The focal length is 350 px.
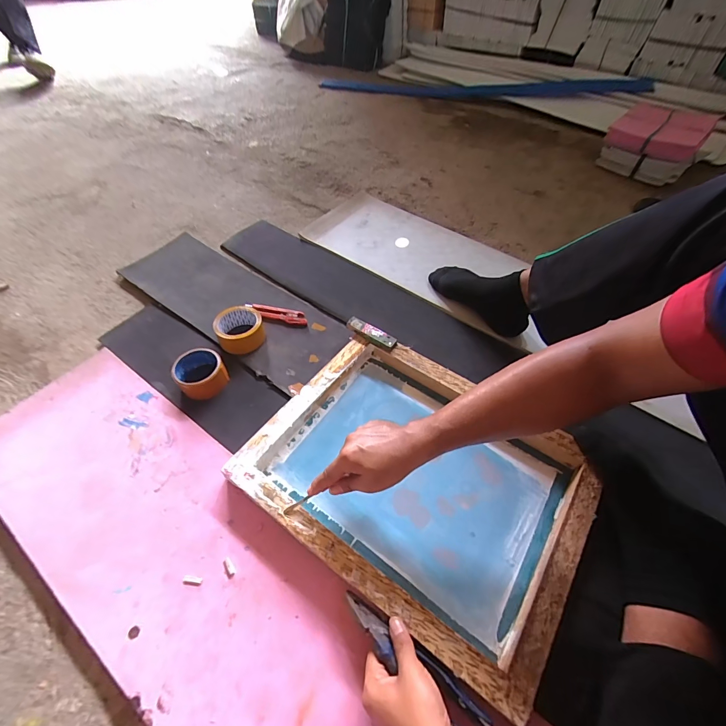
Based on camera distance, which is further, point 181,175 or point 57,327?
point 181,175

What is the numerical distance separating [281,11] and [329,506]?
2.564m

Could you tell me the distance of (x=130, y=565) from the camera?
48.6 centimetres

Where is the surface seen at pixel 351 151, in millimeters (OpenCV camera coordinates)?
(-38, -704, 1169)

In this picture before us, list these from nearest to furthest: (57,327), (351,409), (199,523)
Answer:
(199,523) → (351,409) → (57,327)

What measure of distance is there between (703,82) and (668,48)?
0.180 metres

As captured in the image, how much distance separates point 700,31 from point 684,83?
0.472ft

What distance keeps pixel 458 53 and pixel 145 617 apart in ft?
7.419

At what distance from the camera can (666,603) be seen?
0.421 m

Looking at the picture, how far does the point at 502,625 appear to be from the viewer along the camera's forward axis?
453 mm

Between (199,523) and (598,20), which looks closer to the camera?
(199,523)

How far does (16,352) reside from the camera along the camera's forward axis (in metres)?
0.717

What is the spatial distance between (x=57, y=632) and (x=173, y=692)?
0.573ft

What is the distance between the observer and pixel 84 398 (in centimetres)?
64.1

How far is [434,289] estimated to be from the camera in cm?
79.4

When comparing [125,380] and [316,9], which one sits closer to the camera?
[125,380]

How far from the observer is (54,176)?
3.686 ft

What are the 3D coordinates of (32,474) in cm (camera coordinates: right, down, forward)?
(-52.0, 17.5, 55.3)

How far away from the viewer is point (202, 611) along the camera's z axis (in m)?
0.458

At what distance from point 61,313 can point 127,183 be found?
543 millimetres

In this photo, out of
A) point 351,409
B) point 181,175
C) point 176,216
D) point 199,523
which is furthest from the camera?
point 181,175

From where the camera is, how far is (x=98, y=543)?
1.630 feet

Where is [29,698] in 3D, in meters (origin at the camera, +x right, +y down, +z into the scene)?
(-0.395, 0.398, 0.417)
